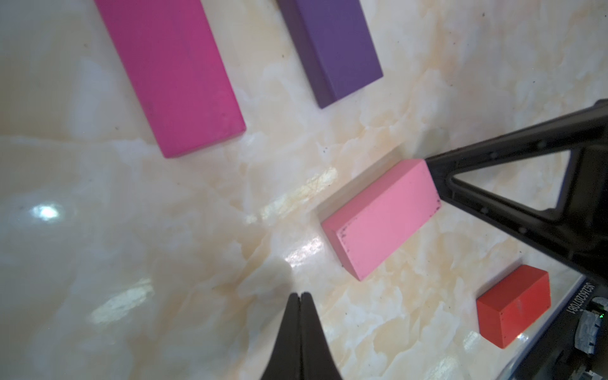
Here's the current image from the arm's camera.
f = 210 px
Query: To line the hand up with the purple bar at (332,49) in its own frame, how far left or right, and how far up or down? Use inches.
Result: Shift 0.5 in right and 3.7 in up.
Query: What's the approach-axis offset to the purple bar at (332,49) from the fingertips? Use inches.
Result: It's 1.5 in.
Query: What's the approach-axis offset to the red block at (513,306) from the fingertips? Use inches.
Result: It's 1.3 in.
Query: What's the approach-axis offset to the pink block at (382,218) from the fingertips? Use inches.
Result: It's 0.7 in.
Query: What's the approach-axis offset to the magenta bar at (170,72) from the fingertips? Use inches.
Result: It's 0.5 in.
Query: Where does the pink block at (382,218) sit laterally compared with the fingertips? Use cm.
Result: It comes to 3.7 cm right.
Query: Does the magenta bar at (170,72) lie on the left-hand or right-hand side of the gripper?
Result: I'm going with left.
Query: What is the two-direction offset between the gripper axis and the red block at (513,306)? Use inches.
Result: It's 5.8 in right and 1.9 in down in the gripper's frame.
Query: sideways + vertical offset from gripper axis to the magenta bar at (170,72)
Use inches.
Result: Move 1.6 in left and 3.4 in up.
